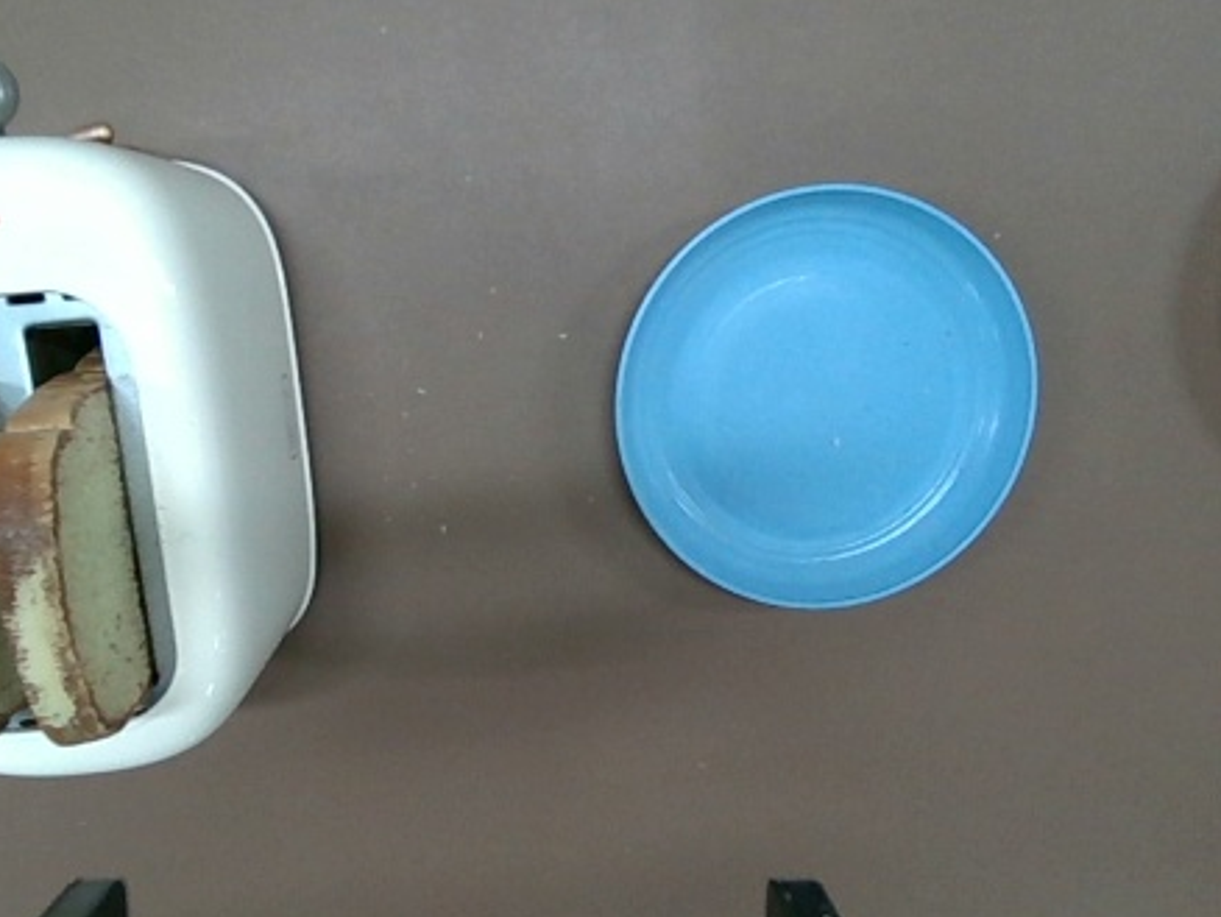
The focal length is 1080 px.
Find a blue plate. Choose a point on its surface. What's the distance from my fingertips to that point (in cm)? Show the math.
Where the fingertips would meet: at (451, 902), depth ≈ 16.4 cm
Blue plate: at (829, 358), depth ≈ 51.7 cm
Ahead = object depth - fingertip depth = 51.7 - 16.4 = 35.3 cm
Right of the fingertips ≈ 15.9 cm
Down from the fingertips ≈ -12.8 cm
Distance = √(ahead² + right² + down²) = √(35.3² + 15.9² + (-12.8)²) = 40.8 cm
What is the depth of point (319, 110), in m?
0.495
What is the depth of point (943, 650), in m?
0.555
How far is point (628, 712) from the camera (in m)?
0.558
